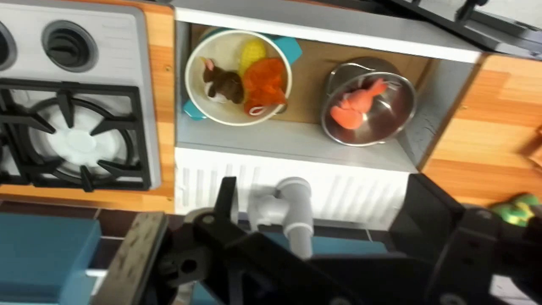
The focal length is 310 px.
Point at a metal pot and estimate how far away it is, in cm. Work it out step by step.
Location: (356, 73)
Edge pixels: (325, 95), (414, 111)
Apparent span = √((414 - 325)² + (111 - 95)²) = 90 px
Real span ≈ 11.9 cm
Distance = focal length × real span / apparent span = 310 × 11.9 / 90 = 41.0 cm
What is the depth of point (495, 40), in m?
0.34
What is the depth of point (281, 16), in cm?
33.1
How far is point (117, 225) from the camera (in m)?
0.42
